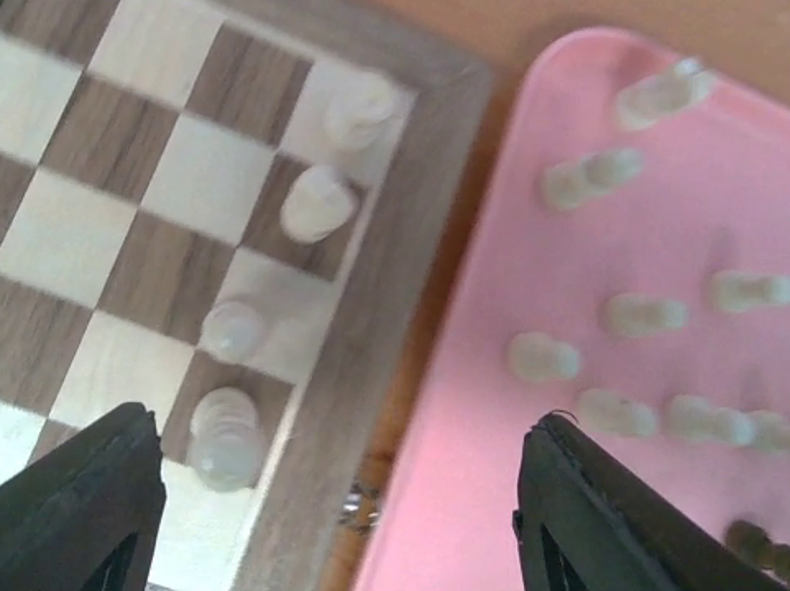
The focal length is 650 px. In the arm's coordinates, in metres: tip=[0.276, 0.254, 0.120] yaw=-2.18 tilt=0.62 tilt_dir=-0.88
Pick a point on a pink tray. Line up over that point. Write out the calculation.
Pink tray: pixel (751, 187)
Going straight down, the gripper lands at: (290, 383)
Gap right in the image ~ 0.178 m
Gap up in the image ~ 0.068 m
Image right, in the arm's axes = (cos(yaw), sin(yaw)) = (cos(-2.18), sin(-2.18)) = (-0.572, -0.820)
Image up, in the arm's axes = (-sin(yaw), cos(yaw)) = (0.820, -0.572)
Move = gap right * image right + gap up * image up = 0.178 * (-0.572, -0.820) + 0.068 * (0.820, -0.572) = (-0.046, -0.185) m
Target = tip + move = (0.276, 0.254) + (-0.046, -0.185) = (0.230, 0.069) m
Distance to move = sqrt((-0.046)**2 + (-0.185)**2) = 0.191 m
Already lined up (within 0.02 m)? 0.191 >= 0.02, so no
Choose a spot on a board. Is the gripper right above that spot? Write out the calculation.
Board: pixel (64, 140)
Going straight down, the gripper lands at: (290, 383)
Gap right in the image ~ -0.064 m
Gap up in the image ~ 0.067 m
Image right, in the arm's axes = (cos(yaw), sin(yaw)) = (cos(-2.18), sin(-2.18)) = (-0.572, -0.820)
Image up, in the arm's axes = (-sin(yaw), cos(yaw)) = (0.820, -0.572)
Move = gap right * image right + gap up * image up = -0.064 * (-0.572, -0.820) + 0.067 * (0.820, -0.572) = (0.092, 0.014) m
Target = tip + move = (0.276, 0.254) + (0.092, 0.014) = (0.368, 0.268) m
Distance to move = sqrt(0.092**2 + 0.014**2) = 0.093 m
Lined up (within 0.02 m)? 0.093 >= 0.02, so no
